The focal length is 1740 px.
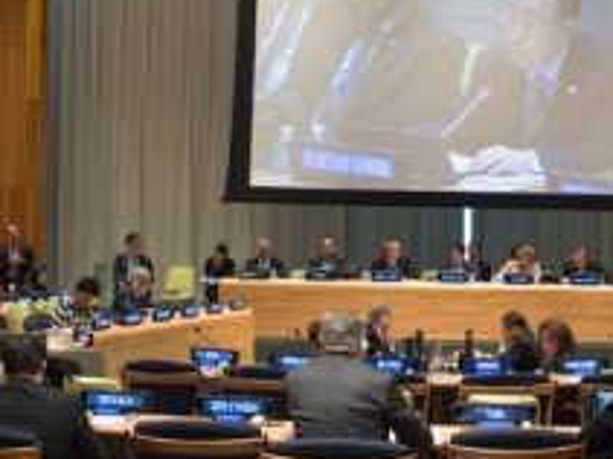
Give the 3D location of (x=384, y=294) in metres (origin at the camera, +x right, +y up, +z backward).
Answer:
(0.89, -0.74, -19.74)

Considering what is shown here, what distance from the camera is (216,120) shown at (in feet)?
82.7

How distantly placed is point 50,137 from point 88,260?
1816 millimetres

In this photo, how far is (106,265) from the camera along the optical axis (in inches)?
973

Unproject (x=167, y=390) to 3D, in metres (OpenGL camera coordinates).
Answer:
(-0.84, -0.98, -10.72)

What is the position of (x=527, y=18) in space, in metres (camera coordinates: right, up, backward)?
(2.84, 2.72, -22.27)

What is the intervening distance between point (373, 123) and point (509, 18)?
7.28 feet

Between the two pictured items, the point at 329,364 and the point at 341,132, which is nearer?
the point at 329,364

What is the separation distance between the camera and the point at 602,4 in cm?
2199

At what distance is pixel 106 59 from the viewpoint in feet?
82.6

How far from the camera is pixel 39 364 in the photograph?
7.21 meters

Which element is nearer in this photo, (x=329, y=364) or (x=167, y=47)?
(x=329, y=364)

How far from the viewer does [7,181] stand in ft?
78.5

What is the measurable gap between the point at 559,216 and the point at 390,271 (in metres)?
5.42

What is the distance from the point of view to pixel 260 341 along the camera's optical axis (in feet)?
64.4

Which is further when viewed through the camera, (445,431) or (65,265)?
(65,265)

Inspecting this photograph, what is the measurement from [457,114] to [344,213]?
377cm

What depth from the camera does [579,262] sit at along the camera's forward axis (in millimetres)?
21081

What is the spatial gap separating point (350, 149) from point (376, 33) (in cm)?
155

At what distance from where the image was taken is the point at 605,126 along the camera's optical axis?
21934mm

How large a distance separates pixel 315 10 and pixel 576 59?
3424 millimetres

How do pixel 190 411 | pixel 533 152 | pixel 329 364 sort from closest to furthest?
1. pixel 329 364
2. pixel 190 411
3. pixel 533 152

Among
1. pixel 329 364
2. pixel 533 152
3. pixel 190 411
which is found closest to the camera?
pixel 329 364
